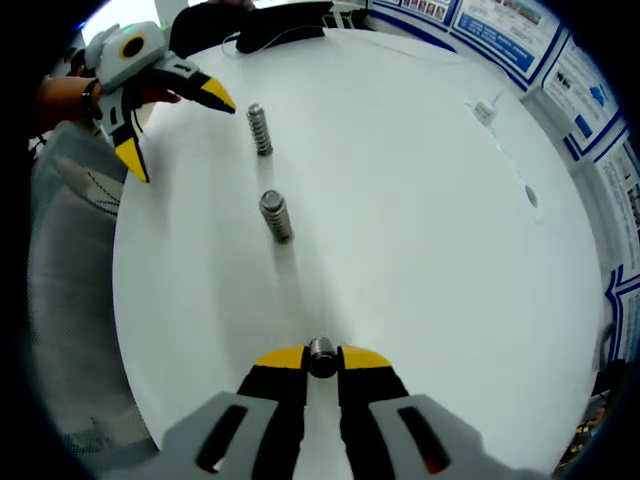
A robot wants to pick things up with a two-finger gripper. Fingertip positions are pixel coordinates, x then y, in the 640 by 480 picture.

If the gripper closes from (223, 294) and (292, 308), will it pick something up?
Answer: No

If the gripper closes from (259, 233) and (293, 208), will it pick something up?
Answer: Yes

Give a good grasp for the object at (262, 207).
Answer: [[247, 218], [311, 229]]

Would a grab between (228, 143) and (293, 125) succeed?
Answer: Yes

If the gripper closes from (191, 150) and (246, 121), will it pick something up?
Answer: No

